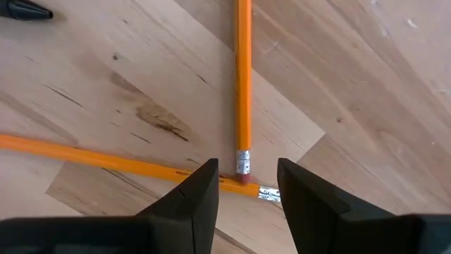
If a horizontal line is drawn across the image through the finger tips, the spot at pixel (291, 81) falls above it.
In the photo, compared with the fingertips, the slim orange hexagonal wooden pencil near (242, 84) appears higher.
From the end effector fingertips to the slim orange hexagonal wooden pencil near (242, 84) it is 4 cm.
